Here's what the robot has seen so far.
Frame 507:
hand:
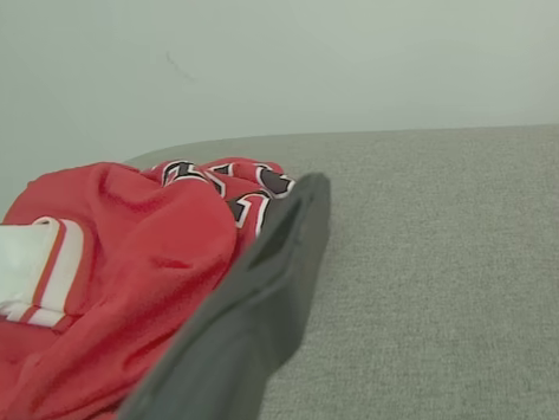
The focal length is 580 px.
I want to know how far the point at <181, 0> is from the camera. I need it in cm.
Approximately 63.7 centimetres.
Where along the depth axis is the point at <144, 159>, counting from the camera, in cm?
It's about 56.6 centimetres away.
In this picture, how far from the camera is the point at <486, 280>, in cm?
Looks like 28.4 centimetres.
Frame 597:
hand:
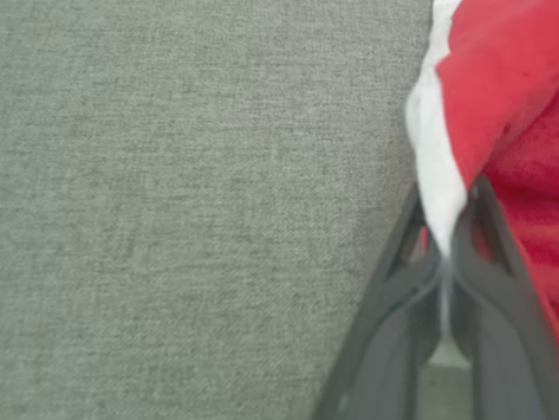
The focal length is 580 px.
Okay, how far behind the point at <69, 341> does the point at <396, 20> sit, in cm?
About 5.7 centimetres further away.
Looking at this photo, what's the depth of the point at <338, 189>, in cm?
Somewhere near 16.3 centimetres.
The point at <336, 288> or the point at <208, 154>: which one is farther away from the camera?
The point at <208, 154>.
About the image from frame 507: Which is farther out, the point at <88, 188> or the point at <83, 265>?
Looks like the point at <88, 188>.
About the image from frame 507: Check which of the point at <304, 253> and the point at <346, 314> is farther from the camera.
The point at <346, 314> is the more distant one.
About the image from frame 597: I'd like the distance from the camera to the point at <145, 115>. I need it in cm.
18.2 centimetres from the camera.
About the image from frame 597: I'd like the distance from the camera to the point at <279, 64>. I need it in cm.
Estimated at 19.2 centimetres.
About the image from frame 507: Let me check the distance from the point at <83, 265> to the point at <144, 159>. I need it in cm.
~25.4 centimetres
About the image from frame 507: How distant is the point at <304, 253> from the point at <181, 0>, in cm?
Best guess: 59.8 centimetres.
